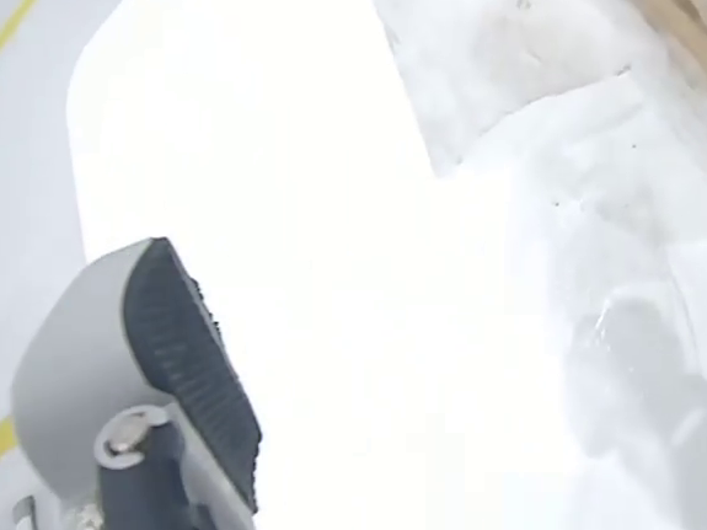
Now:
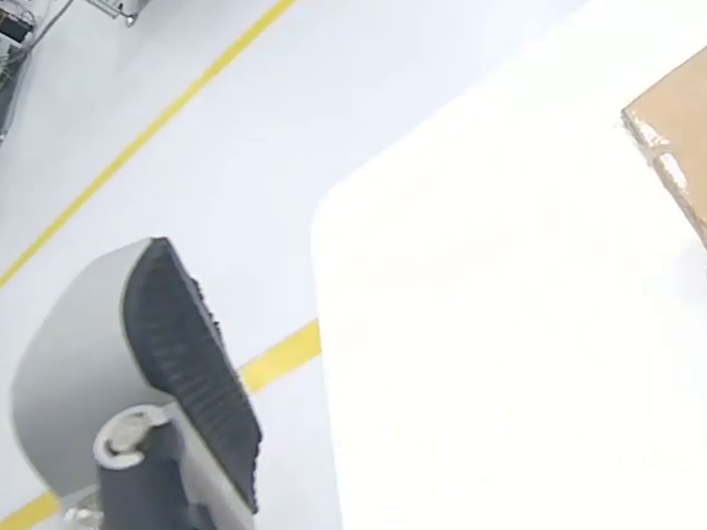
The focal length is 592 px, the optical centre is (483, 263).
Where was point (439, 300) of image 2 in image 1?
[210, 171]
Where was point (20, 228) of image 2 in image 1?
out of view
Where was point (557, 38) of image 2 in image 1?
out of view
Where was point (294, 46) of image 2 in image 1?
out of view
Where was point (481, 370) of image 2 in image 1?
[266, 262]
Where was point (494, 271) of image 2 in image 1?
[276, 113]
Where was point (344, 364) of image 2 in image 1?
hidden
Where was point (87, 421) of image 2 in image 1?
on the gripper
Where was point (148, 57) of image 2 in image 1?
out of view
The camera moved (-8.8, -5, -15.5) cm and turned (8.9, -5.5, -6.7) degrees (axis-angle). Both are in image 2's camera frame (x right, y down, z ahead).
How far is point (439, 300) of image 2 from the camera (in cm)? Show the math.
In image 1: (210, 171)
Lens distortion: small
With the camera's turn undone = (210, 171) rotated by (-8.9, 5.5, 6.7) degrees = (286, 239)
Shift in x = 286 − 439 = -153 px
Pixels from centre = 286 − 483 = -197 px
Depth = (focal length × move right − pixels from centre × move ahead) / shift = (592 × (-8.8) − (-197) × (-15.5)) / (-153) = (-5209.6 − 3053.5) / (-153) = -8263.1 / (-153) = 54.0 cm
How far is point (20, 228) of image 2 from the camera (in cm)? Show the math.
In image 1: out of view, so can't triangulate
Depth by eye ≈ 314.0 cm
